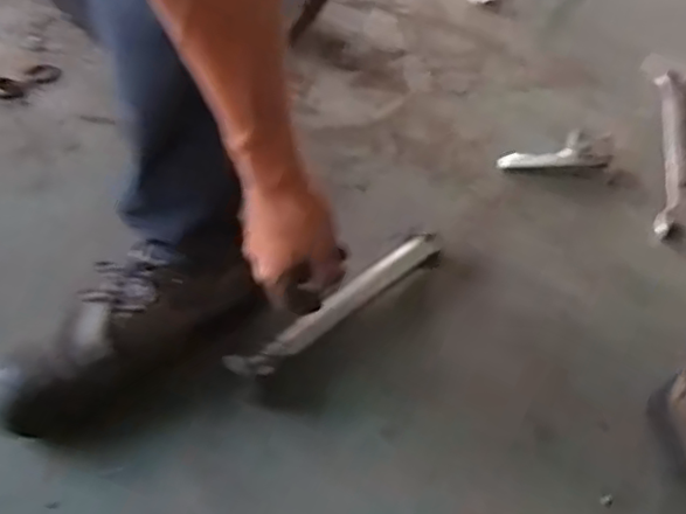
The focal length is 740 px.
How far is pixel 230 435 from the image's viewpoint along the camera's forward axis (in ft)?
2.138

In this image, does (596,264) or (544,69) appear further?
(544,69)

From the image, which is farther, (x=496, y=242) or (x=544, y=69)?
(x=544, y=69)

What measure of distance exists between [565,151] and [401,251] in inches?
11.92

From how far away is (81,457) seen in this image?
2.117 ft

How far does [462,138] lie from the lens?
3.317ft

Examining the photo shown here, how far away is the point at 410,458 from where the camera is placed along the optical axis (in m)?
0.682

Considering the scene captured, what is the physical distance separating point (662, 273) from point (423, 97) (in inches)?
16.30

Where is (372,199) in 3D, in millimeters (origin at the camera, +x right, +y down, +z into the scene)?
(36, -72, 920)

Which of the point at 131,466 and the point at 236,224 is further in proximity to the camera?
the point at 236,224

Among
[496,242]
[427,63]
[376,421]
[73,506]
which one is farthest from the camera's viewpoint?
[427,63]

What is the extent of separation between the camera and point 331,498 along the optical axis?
2.130 feet

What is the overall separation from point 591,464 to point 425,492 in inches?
6.28

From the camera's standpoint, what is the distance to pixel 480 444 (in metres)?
0.698

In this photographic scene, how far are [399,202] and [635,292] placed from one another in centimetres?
28.9

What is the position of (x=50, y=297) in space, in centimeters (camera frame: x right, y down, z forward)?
(-29.7, 4.1, 74.8)

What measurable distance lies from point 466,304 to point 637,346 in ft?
0.602

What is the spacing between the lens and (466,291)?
812 millimetres

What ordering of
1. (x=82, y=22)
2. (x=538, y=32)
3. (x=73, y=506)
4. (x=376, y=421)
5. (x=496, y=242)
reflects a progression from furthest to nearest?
(x=538, y=32) → (x=82, y=22) → (x=496, y=242) → (x=376, y=421) → (x=73, y=506)

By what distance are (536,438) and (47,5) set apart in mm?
994

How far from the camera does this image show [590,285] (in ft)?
2.786

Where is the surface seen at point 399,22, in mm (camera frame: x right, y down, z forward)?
(93, -387, 1219)

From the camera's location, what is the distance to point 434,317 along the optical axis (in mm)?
782
